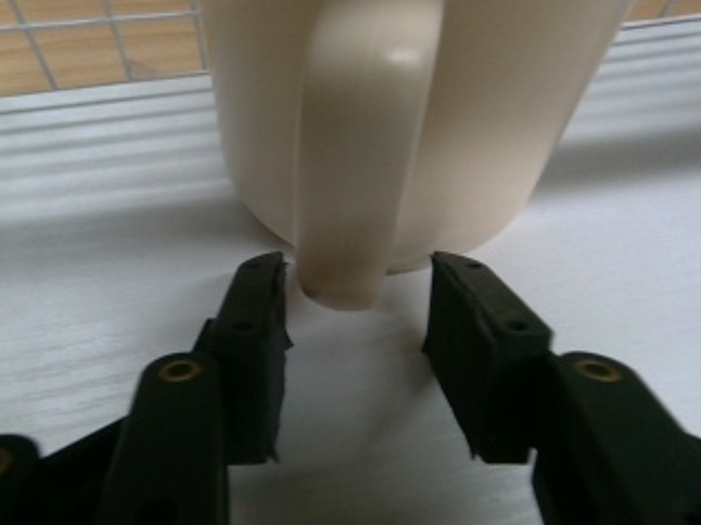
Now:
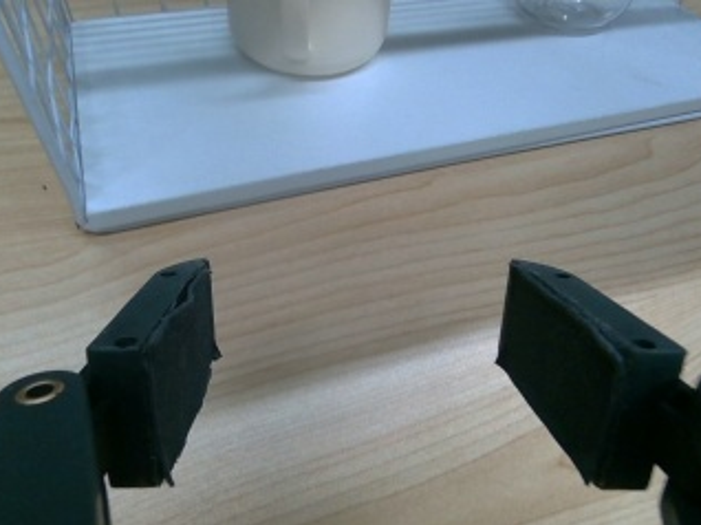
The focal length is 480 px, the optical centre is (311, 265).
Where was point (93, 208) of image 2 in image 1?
out of view
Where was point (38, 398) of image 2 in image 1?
on the gripper
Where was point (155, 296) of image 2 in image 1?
on the gripper
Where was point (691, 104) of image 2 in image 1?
out of view
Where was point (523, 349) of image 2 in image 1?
on the gripper
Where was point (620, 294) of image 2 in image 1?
out of view
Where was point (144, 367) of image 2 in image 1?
on the gripper
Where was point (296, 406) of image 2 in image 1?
out of view
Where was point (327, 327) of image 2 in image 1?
out of view
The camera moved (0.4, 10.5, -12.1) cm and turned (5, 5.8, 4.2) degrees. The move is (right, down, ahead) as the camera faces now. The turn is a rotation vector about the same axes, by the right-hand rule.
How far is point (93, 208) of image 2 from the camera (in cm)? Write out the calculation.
In image 1: out of view, so can't triangulate
Depth ≈ 18.4 cm
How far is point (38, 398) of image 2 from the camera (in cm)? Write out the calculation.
In image 1: it moves with the camera, so can't triangulate
Depth ≈ 6.6 cm
